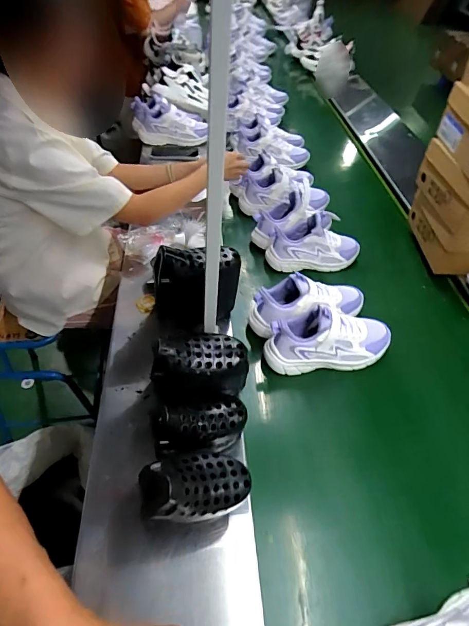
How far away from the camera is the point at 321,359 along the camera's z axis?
738mm

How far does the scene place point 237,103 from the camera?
1.436 m

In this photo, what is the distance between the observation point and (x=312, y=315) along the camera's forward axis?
0.735 m

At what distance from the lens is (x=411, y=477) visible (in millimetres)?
653

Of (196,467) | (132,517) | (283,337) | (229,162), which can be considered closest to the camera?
(196,467)

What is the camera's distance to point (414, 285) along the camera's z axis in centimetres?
97.2

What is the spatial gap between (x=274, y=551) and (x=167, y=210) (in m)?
0.713

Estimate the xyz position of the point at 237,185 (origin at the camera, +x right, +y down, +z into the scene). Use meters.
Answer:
(0.008, -0.360, 1.113)

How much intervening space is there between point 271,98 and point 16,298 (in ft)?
4.236

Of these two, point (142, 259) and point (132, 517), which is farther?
point (142, 259)

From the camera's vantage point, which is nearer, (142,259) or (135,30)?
(142,259)

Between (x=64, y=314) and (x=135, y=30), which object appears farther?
(x=135, y=30)

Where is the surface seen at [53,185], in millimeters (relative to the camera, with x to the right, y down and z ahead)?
(-367, -259, 798)

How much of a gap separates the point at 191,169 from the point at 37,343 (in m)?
0.621

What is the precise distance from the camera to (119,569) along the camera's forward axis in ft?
1.703

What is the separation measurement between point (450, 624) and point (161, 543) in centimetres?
35.5

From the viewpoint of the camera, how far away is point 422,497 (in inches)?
24.88

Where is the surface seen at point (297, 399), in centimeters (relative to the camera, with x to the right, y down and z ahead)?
(12.0, 16.3, 74.7)

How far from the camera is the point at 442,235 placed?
91.3 cm

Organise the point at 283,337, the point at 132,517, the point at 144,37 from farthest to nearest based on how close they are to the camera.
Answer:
the point at 144,37, the point at 283,337, the point at 132,517

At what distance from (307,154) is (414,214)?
1.476 feet

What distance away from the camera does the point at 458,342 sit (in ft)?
2.831

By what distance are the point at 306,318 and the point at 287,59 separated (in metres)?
1.937
